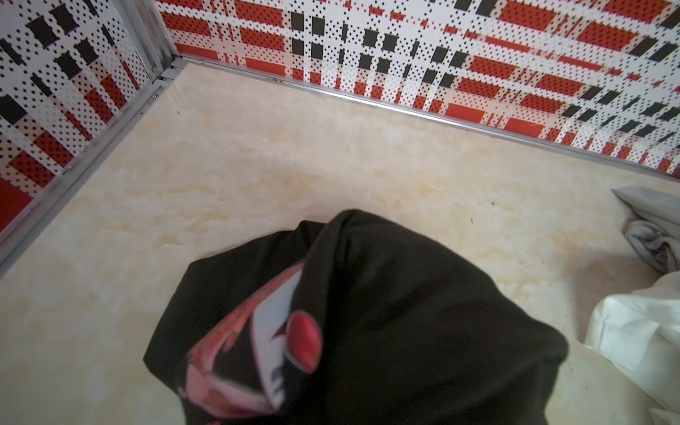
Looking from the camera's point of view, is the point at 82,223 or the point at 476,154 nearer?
the point at 82,223

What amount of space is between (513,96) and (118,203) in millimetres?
574

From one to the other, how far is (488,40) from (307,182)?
1.069 feet

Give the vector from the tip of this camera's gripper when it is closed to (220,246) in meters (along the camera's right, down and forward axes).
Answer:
(-0.124, -0.016, 0.145)

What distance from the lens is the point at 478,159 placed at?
36.2cm

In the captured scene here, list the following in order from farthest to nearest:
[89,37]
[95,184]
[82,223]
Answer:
1. [89,37]
2. [95,184]
3. [82,223]

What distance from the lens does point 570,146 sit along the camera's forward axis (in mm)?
448

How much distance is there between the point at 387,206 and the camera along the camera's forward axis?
0.29 meters

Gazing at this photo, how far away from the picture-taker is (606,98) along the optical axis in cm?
38.7

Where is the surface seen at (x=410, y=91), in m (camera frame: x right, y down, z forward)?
(0.115, -0.196, 0.422)

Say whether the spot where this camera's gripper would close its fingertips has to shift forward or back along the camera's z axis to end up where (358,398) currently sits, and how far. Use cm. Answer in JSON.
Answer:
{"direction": "back", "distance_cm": 3.3}

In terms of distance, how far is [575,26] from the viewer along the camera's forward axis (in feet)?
1.04

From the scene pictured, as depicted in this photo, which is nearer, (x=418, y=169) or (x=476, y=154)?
(x=418, y=169)

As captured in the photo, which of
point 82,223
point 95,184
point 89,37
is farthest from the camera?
point 89,37

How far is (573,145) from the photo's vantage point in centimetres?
44.7

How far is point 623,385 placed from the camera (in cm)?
23.2

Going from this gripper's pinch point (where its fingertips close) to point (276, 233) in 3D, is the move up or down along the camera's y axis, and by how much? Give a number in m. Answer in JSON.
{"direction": "up", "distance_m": 0.029}

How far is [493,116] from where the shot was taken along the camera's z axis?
0.44 metres

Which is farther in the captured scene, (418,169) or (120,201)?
(418,169)

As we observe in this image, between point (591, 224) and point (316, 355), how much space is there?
425 millimetres

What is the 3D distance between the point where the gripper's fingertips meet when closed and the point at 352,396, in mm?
19

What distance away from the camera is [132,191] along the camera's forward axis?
9.97 inches

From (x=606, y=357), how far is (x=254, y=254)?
1.197 feet

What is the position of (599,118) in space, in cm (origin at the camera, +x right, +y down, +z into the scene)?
(44.6, -15.0, 41.7)

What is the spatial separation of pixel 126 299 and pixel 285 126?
0.810ft

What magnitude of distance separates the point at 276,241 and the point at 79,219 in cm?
19.2

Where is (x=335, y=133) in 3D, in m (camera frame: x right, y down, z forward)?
(-0.013, -0.103, 0.343)
